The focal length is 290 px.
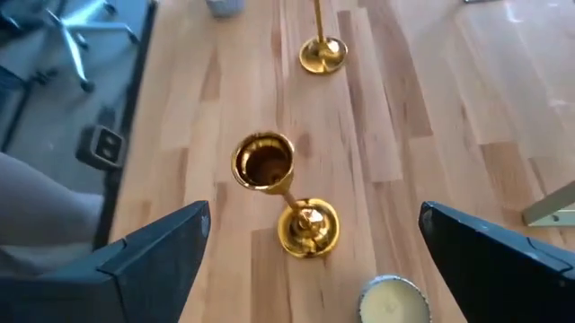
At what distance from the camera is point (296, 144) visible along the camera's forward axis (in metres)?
0.367

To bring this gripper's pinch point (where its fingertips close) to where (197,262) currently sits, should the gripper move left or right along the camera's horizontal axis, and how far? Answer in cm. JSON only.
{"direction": "left", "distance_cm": 4.2}

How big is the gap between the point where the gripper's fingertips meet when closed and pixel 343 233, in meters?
0.217

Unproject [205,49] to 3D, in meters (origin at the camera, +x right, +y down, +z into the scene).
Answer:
(-0.142, -0.181, 0.466)

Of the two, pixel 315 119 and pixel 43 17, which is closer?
pixel 315 119

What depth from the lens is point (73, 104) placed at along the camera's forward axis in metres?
1.679

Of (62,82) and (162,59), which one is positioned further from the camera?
(62,82)

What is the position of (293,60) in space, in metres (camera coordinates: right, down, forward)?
(0.000, -0.148, 0.424)

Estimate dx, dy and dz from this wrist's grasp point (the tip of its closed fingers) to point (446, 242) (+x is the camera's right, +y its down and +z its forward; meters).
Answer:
(0.038, 0.007, -0.018)

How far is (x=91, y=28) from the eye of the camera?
5.966ft

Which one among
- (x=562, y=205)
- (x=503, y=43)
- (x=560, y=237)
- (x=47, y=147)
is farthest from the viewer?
(x=47, y=147)

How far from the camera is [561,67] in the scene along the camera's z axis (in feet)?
1.131

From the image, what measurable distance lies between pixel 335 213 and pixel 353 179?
4.6 cm

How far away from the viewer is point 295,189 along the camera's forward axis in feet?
1.128

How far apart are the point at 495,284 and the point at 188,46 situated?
0.512 m

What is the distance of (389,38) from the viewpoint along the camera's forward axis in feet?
1.341

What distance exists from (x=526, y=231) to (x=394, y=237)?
0.125 metres

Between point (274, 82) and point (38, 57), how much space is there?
91.50 inches

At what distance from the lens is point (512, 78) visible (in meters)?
0.350

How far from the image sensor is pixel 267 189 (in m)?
0.144

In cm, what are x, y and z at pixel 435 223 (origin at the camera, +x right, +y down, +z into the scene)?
(4.8, 2.1, 9.7)

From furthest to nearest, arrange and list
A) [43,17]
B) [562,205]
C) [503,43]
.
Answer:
[43,17] > [503,43] > [562,205]

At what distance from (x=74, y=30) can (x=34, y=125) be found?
0.635 m

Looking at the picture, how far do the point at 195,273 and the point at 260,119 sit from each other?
1.027 feet

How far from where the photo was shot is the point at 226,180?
0.365 metres

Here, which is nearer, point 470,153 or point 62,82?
point 470,153

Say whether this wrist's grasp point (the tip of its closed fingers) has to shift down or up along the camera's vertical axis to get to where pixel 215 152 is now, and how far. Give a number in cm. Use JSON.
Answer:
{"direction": "up", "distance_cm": 3.2}
